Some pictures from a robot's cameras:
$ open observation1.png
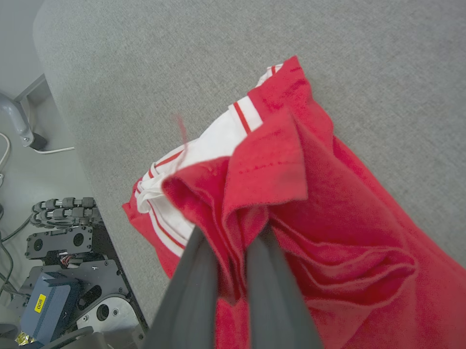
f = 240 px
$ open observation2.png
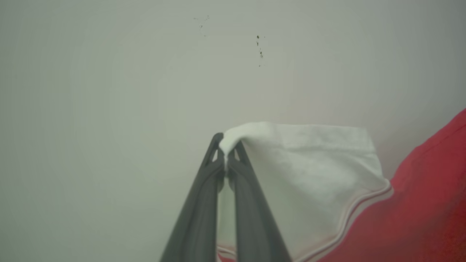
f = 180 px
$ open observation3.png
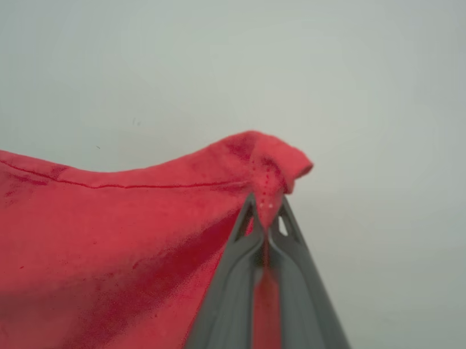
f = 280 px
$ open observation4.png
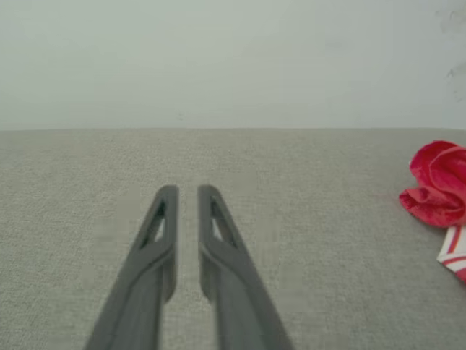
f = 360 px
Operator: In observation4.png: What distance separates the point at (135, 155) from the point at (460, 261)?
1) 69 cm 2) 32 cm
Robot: 2)
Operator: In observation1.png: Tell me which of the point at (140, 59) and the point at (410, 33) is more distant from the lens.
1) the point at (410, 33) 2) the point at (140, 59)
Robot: 2)
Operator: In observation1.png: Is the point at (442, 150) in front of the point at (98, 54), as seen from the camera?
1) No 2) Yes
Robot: 2)
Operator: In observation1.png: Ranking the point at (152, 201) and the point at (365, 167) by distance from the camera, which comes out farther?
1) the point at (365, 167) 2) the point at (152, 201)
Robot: 2)
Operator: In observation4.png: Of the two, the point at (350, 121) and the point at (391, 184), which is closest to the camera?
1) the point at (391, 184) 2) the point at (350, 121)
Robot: 1)
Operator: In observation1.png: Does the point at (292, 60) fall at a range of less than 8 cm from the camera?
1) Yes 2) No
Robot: 2)
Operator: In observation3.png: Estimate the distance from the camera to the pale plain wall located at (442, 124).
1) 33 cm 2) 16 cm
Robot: 1)
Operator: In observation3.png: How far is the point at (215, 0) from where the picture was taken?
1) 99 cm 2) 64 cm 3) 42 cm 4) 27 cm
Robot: 3)
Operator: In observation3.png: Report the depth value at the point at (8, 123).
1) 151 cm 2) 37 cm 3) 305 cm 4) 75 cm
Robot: 4)
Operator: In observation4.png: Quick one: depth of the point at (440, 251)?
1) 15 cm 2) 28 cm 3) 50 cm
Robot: 2)
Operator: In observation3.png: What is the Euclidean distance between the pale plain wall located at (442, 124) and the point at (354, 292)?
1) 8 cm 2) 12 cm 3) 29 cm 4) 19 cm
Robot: 3)
